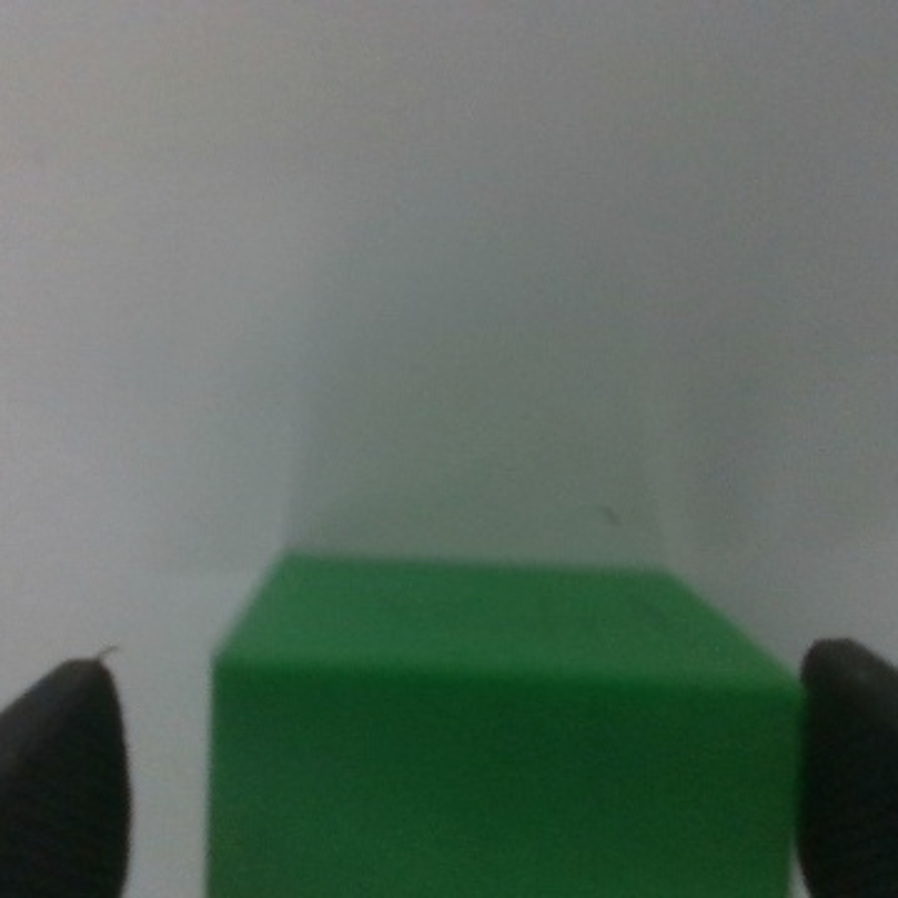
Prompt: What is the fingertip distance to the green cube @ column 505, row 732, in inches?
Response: 0.6

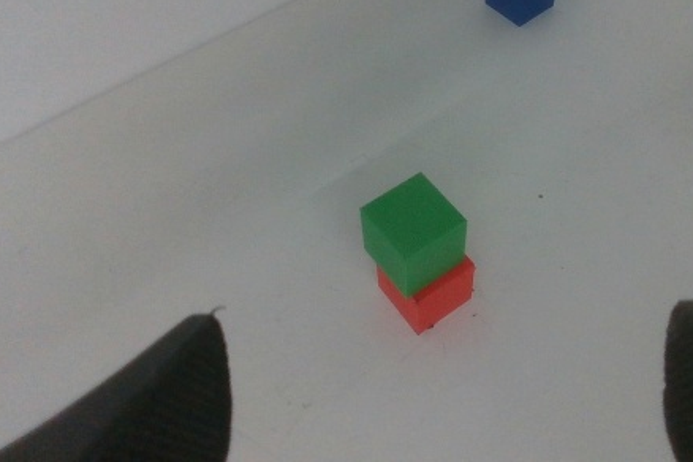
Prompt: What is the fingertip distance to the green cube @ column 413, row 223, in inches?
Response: 12.9

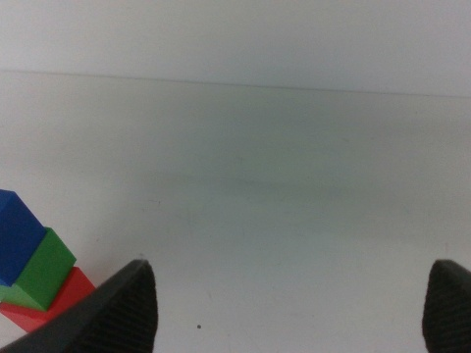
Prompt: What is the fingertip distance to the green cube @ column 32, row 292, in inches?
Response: 11.3

